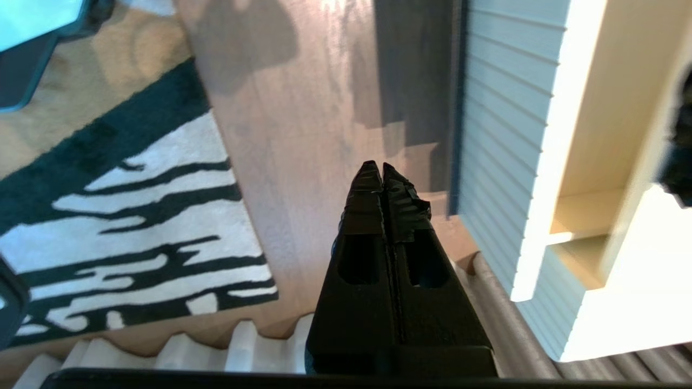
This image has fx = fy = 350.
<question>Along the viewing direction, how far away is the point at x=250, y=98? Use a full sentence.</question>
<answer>Relative to the camera, the point at x=250, y=98 sits at a depth of 623 millimetres.</answer>
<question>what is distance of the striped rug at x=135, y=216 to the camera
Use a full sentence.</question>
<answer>Judging by eye, the striped rug at x=135, y=216 is 714 millimetres from the camera.</answer>
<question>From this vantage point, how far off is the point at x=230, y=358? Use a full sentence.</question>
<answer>The point at x=230, y=358 lies at roughly 878 millimetres from the camera.</answer>
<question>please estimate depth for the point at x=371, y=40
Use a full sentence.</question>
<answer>Along the camera's viewing axis, the point at x=371, y=40 is 596 millimetres out.</answer>
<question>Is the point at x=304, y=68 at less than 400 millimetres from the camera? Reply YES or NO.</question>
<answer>NO</answer>
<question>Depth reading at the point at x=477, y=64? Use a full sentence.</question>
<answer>From where the picture was taken, the point at x=477, y=64 is about 335 millimetres away.</answer>
